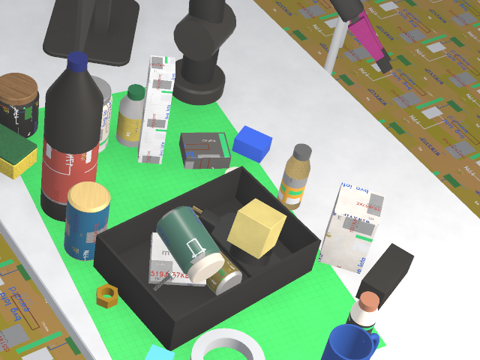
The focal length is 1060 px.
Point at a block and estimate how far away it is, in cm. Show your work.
Pixel: (386, 273)
Opposite edges: (372, 267), (397, 285)
Size in the image = sqrt((397 - 372)**2 + (285 - 267)**2) = 31 px
Real size ~ 5.1 cm
Distance from the camera = focal length * real size / size in the image = 1060 * 5.1 / 31 = 174.4 cm
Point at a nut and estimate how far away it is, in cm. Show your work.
Pixel: (106, 291)
Opposite edges: (107, 283), (107, 308)
Size in the image = 308 - 283 = 25 px
Real size ~ 3.9 cm
Distance from the camera = focal length * real size / size in the image = 1060 * 3.9 / 25 = 165.4 cm
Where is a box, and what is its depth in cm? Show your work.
Pixel: (351, 228)
Opposite edges: (339, 268), (363, 189)
Size in the image = sqrt((363 - 339)**2 + (268 - 189)**2) = 83 px
Real size ~ 14.0 cm
Distance from the camera = focal length * real size / size in the image = 1060 * 14.0 / 83 = 178.8 cm
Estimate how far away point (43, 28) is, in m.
2.095
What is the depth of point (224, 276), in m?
1.647
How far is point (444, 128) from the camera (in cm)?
343.7
